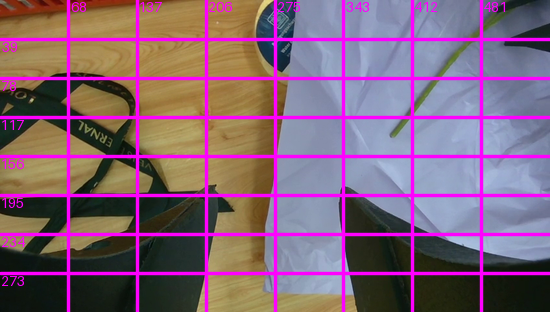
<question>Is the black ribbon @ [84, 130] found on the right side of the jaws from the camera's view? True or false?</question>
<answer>False</answer>
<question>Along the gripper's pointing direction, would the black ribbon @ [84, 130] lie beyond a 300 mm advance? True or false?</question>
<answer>False</answer>
